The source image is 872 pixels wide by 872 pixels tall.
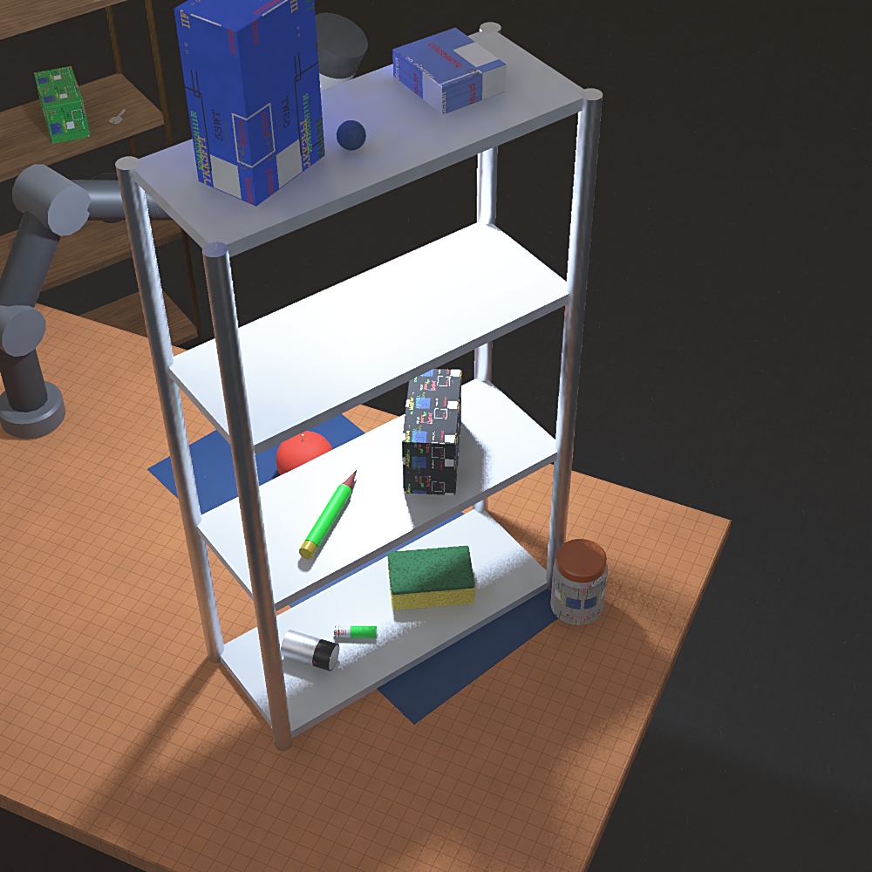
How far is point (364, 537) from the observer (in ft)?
5.10

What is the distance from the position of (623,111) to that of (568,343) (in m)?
2.34

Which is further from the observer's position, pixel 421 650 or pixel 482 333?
pixel 421 650

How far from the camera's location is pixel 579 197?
4.597 ft

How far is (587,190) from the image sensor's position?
1.39 m

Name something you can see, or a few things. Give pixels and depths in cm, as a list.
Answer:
- box (449, 71): 130.8 cm

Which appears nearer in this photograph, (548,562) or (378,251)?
(548,562)

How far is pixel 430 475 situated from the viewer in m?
1.58

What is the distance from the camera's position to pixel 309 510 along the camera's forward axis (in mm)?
1583

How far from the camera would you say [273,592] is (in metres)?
1.50

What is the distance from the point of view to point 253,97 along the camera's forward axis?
3.767 feet

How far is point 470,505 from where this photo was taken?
160.2 centimetres

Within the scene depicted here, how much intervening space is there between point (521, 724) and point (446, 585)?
0.625 ft

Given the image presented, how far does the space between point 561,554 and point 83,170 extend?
2.22m

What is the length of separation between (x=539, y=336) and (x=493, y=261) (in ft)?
5.18

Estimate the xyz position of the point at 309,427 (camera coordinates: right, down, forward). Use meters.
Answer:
(-0.118, -0.008, 1.365)

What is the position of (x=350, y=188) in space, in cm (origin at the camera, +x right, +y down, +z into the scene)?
(-7.2, -20.7, 122.9)
